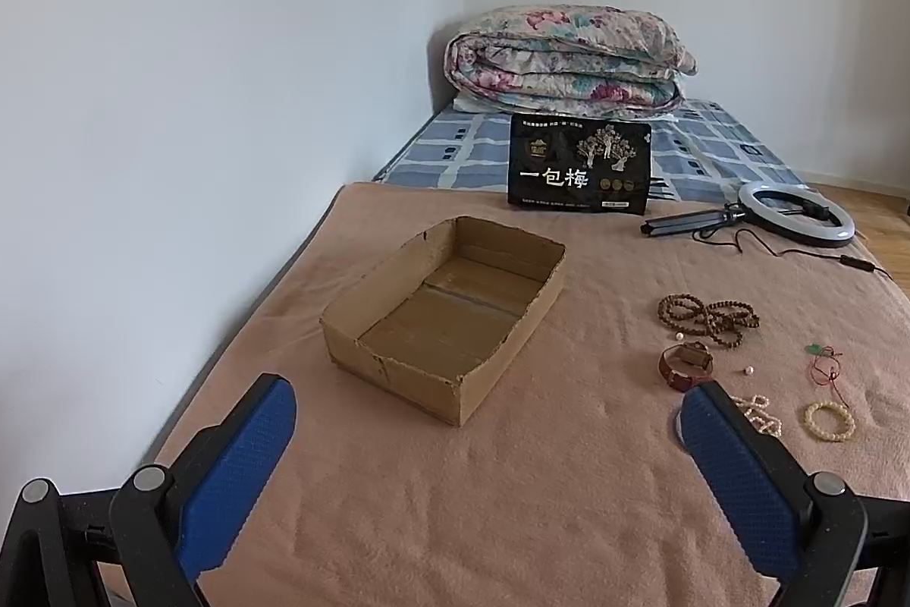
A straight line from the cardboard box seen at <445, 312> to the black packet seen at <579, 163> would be 35.5 centimetres long.
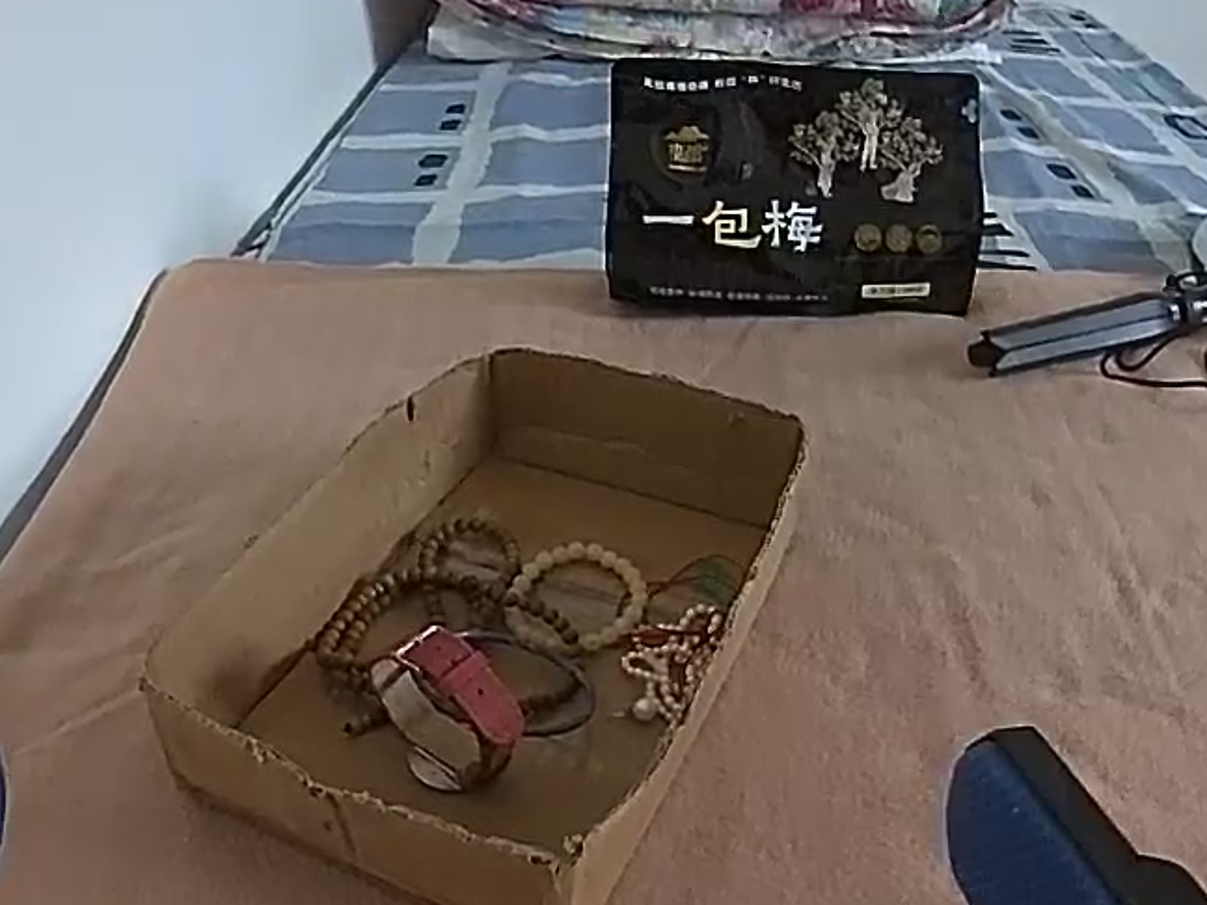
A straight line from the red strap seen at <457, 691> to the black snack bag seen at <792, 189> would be 42.7 centimetres long.
